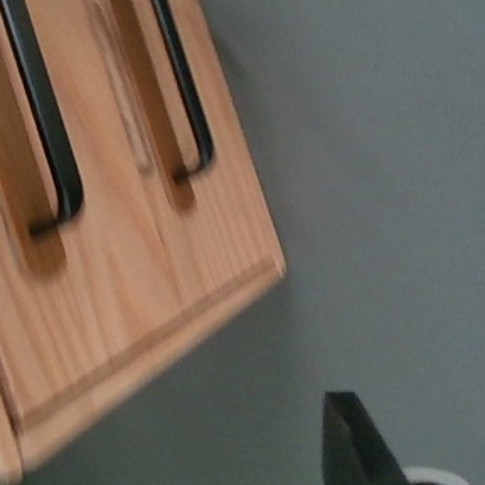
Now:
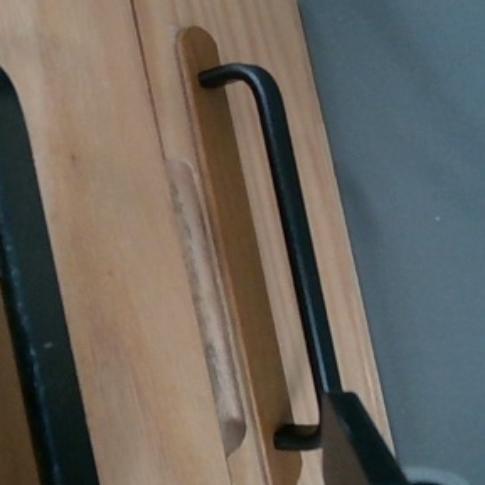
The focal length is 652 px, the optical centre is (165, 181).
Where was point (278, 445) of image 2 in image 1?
[177, 182]
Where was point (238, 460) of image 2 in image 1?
[149, 186]
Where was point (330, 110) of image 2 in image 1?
[205, 0]
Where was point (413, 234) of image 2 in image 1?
[271, 79]
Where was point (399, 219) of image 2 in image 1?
[261, 70]
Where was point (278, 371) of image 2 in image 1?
[174, 143]
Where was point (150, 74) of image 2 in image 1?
out of view
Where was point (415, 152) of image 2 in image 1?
[265, 19]
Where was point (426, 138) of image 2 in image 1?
[271, 8]
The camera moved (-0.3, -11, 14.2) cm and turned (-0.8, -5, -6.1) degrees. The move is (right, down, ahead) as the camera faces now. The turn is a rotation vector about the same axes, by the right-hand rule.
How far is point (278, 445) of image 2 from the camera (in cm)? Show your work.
Match in image 1: (177, 182)
Lens distortion: small
Without the rotation = (177, 182) rotated by (0.8, 5, 6.1) degrees = (234, 177)
Shift in y = 177 - 445 = -268 px
Pixels from centre = 177 - 181 = -4 px
Depth = (focal length * move down - pixels from centre * move ahead) / shift = (652 * (-11) - (-4) * 14.2) / (-268) = (-7172 - (-56.8)) / (-268) = -7115.2 / (-268) = 26.5 cm
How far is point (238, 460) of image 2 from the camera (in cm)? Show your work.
Match in image 1: (149, 186)
Lens distortion: small
Without the rotation = (149, 186) rotated by (0.8, 5, 6.1) degrees = (206, 178)
Shift in y = 178 - 460 = -282 px
Pixels from centre = 178 - 181 = -3 px
Depth = (focal length * move down - pixels from centre * move ahead) / shift = (652 * (-11) - (-3) * 14.2) / (-282) = (-7172 - (-42.6)) / (-282) = -7129.4 / (-282) = 25.3 cm
